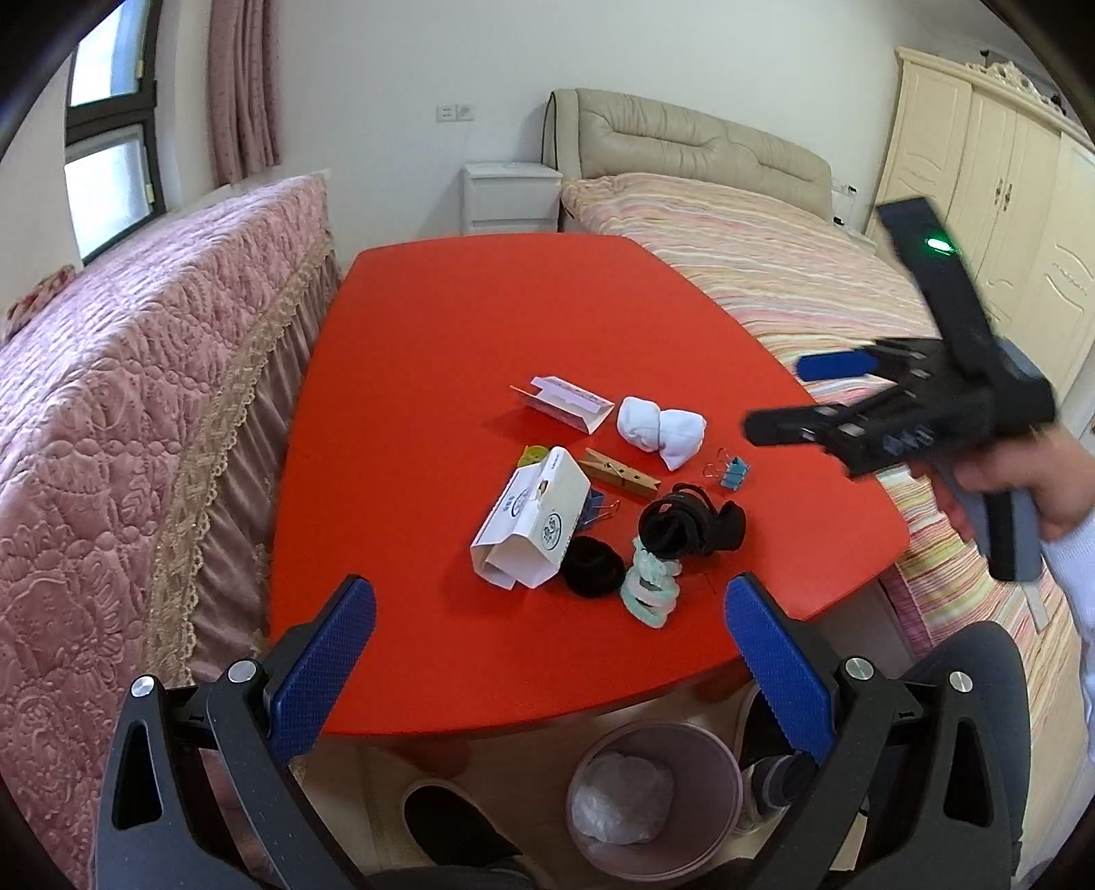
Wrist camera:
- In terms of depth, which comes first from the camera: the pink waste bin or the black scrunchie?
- That's the black scrunchie.
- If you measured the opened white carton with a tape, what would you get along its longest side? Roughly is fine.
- Around 3 in, longest side.
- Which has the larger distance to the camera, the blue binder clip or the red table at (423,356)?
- That would be the red table.
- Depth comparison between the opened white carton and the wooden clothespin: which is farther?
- Looks like the wooden clothespin.
